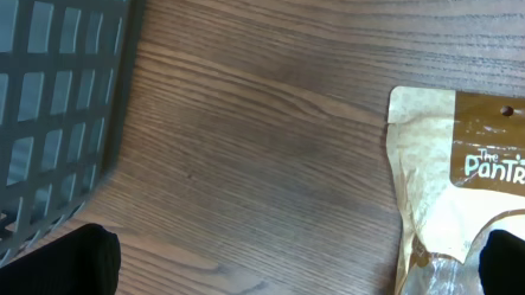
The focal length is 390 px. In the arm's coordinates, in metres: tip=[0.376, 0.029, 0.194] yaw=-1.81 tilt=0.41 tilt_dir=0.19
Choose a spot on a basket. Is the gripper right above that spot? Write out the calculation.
Basket: pixel (23, 75)
Where the gripper would land: (342, 134)
Error right in the picture ≈ -0.150 m
Error up in the picture ≈ 0.043 m
Picture right, in the arm's axes = (cos(yaw), sin(yaw)) = (cos(-1.81), sin(-1.81)) = (-0.237, -0.972)
Picture up, in the arm's axes = (-sin(yaw), cos(yaw)) = (0.972, -0.237)
Move = error right × picture right + error up × picture up = -0.150 × (-0.237, -0.972) + 0.043 × (0.972, -0.237) = (0.077, 0.136) m
New position = tip + move = (0.376, 0.029) + (0.077, 0.136) = (0.453, 0.165) m
Distance to move = √(0.077² + 0.136²) = 0.156 m
Lined up (within 0.02 m)? 0.156 ≥ 0.02, so no
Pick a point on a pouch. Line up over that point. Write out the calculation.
Pouch: pixel (507, 170)
Where the gripper would land: (342, 134)
Error right in the picture ≈ 0.109 m
Error up in the picture ≈ -0.016 m
Picture right, in the arm's axes = (cos(yaw), sin(yaw)) = (cos(-1.81), sin(-1.81)) = (-0.237, -0.972)
Picture up, in the arm's axes = (-sin(yaw), cos(yaw)) = (0.972, -0.237)
Move = error right × picture right + error up × picture up = 0.109 × (-0.237, -0.972) + (-0.016) × (0.972, -0.237) = (-0.041, -0.102) m
New position = tip + move = (0.376, 0.029) + (-0.041, -0.102) = (0.335, -0.073) m
Distance to move = √((-0.041)² + (-0.102)²) = 0.110 m
Lined up already (within 0.02 m)? 0.110 ≥ 0.02, so no
